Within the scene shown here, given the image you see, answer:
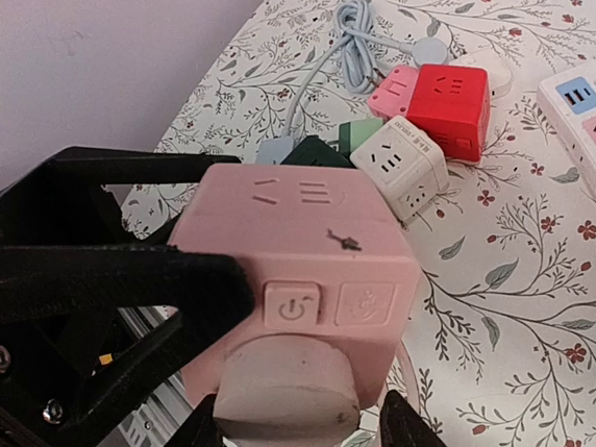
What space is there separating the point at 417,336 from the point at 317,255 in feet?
0.726

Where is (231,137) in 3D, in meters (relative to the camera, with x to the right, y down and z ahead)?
(-0.086, -0.112, 0.447)

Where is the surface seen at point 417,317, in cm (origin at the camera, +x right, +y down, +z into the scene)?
(9.4, 7.4, 26.4)

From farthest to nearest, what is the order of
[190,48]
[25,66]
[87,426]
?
[190,48]
[25,66]
[87,426]

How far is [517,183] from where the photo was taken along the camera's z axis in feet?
0.849

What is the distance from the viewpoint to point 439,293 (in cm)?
26.2

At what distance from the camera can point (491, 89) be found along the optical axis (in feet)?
0.932

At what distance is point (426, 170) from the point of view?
0.822ft

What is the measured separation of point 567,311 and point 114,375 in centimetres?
28.2

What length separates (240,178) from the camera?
4.12 inches

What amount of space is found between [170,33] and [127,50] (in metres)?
0.082

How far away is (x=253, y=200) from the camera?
0.305ft

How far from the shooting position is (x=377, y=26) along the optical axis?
40.0cm

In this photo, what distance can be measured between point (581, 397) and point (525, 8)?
0.403 meters

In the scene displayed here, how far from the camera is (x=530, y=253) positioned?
0.775 ft

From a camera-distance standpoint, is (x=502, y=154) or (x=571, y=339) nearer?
(x=571, y=339)

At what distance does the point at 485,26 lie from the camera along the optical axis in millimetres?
324

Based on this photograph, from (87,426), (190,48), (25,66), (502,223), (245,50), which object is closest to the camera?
(87,426)

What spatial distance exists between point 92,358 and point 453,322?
0.242 metres

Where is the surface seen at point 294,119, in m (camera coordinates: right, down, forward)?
(-0.004, -0.122, 0.404)

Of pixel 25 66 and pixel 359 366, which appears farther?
pixel 25 66

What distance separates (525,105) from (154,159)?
1.050ft
